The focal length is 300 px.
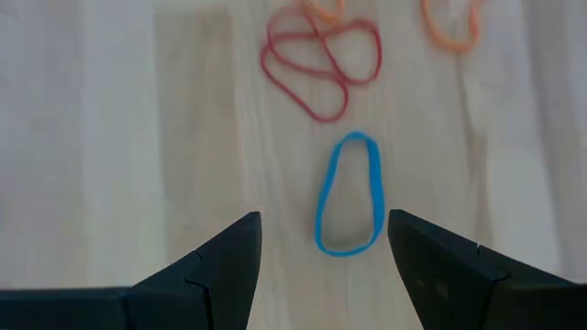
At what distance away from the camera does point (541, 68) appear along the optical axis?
18.6 cm

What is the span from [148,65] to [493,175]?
22.5 cm

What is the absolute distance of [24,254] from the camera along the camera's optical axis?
17.4cm

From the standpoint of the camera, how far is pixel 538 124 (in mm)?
183

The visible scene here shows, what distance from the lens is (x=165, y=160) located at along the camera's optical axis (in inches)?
7.06

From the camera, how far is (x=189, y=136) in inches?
7.12

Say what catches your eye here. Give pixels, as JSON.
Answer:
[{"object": "red band", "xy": [319, 57]}, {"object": "blue band", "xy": [349, 193]}]

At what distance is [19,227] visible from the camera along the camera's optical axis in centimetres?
17.5

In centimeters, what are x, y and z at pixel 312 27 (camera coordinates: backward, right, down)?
(-18.7, 1.0, -8.9)

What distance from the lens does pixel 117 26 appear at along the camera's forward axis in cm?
18.6

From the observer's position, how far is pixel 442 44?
18.7 centimetres

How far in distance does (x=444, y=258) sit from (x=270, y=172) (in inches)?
4.75

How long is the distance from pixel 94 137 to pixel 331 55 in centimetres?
15.5

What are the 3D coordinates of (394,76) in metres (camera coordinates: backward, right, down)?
(-0.185, 0.062, -0.057)

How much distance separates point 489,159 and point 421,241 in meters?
0.133
